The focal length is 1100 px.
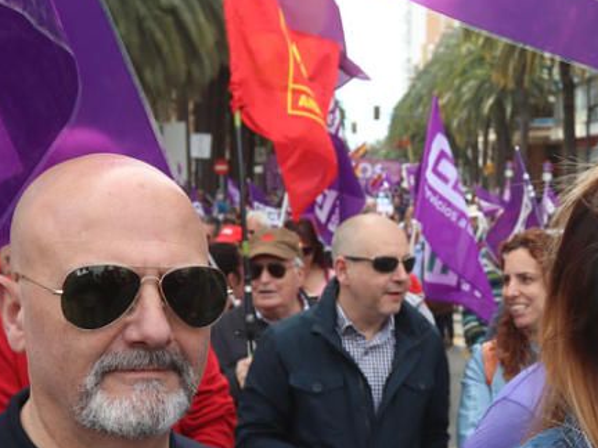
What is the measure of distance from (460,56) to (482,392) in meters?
34.4

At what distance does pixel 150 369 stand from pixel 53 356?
0.52ft

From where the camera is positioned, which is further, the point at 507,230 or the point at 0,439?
the point at 507,230

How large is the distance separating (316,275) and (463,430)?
2.64m

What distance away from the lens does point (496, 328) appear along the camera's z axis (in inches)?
198

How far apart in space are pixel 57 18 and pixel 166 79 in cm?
1903

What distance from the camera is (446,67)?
43.4m

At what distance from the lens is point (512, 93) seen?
34242mm

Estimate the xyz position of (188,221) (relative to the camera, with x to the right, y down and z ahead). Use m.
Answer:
(-0.19, 0.00, 1.97)

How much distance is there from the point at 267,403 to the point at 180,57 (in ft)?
52.8

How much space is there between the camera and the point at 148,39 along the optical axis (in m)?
19.3

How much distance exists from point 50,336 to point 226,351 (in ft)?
11.7

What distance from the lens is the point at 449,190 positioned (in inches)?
285

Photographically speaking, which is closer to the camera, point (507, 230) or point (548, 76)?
point (507, 230)

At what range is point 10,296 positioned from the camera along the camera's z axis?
80.0 inches

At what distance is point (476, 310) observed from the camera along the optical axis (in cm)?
688

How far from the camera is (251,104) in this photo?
18.6 feet

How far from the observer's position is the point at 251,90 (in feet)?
18.5

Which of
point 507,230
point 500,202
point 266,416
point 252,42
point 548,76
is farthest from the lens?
point 548,76

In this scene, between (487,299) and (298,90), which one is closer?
(298,90)

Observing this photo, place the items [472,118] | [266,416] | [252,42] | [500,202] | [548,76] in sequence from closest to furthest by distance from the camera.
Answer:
[266,416], [252,42], [500,202], [548,76], [472,118]

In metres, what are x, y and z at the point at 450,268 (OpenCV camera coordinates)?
(0.97, 0.29, 6.97)

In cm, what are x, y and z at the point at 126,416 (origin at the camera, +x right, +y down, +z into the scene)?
(-28, 32, 182)
